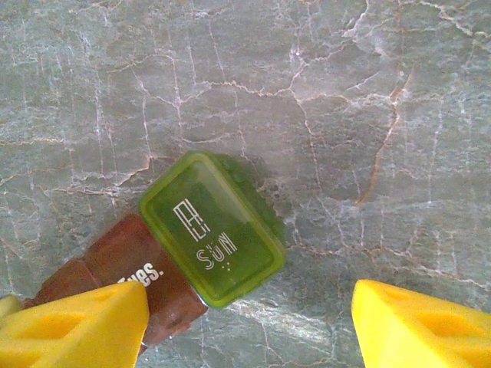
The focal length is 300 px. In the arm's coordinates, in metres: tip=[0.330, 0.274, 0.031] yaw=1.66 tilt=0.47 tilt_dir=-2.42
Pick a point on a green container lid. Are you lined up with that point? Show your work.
Green container lid: at (219, 230)
Spot straight below the gripper: (249, 294)
Error right in the image ≈ -0.005 m
Error up in the image ≈ 0.023 m
Image right, in the arm's axes = (cos(yaw), sin(yaw)) = (cos(1.66), sin(1.66)) = (-0.089, 0.996)
Image up, in the arm's axes = (-sin(yaw), cos(yaw)) = (-0.996, -0.089)
Move = error right × image right + error up × image up = -0.005 × (-0.089, 0.996) + 0.023 × (-0.996, -0.089) = (-0.022, -0.007) m
Goal = tip + move = (0.330, 0.274) + (-0.022, -0.007) = (0.308, 0.267) m
Length of the move = √((-0.022)² + (-0.007)²) = 0.023 m
Lined up (within 0.02 m)? 0.023 ≥ 0.02, so no
